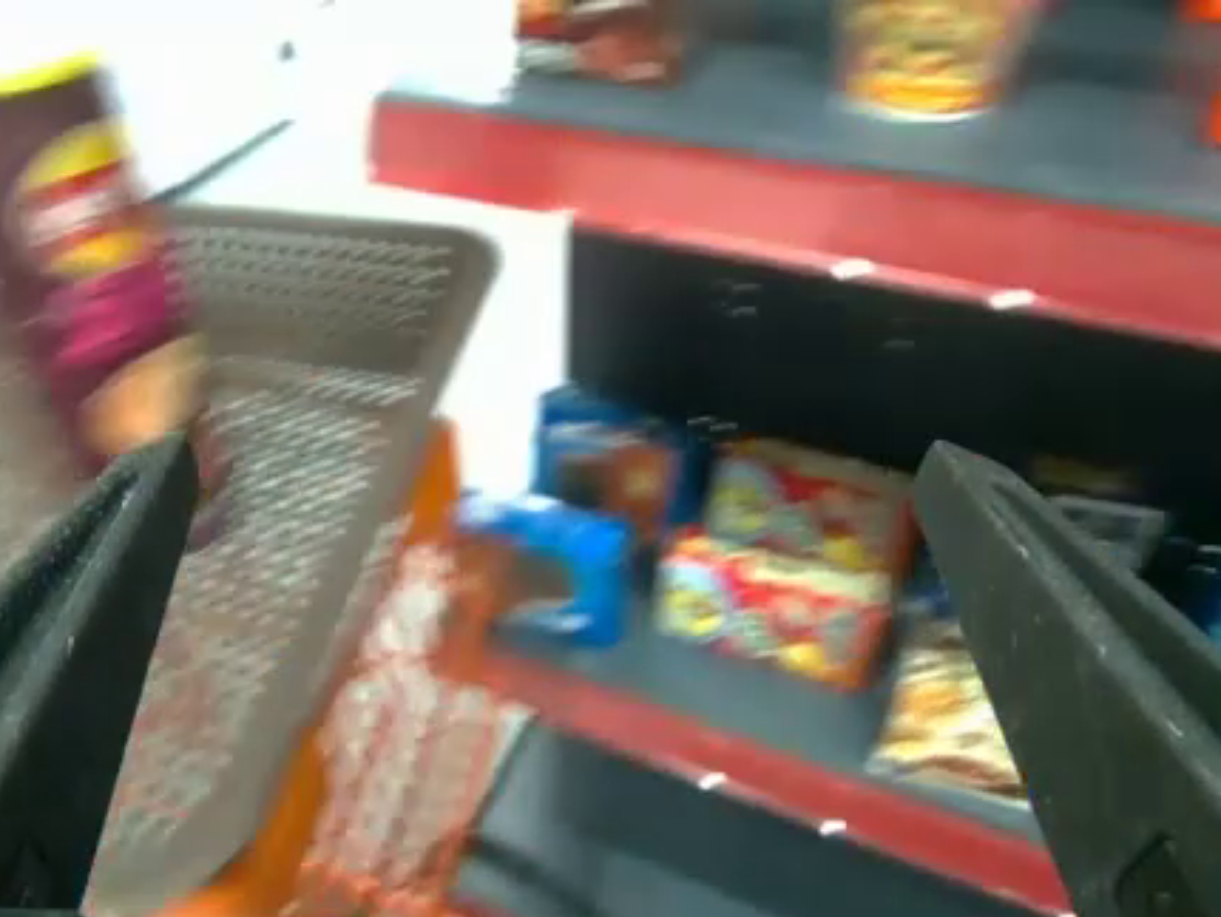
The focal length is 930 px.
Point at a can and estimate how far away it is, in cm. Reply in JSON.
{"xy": [75, 239], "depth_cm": 28.0}
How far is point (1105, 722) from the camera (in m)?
0.086
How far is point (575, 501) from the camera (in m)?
0.735
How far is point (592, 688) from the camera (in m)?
0.710
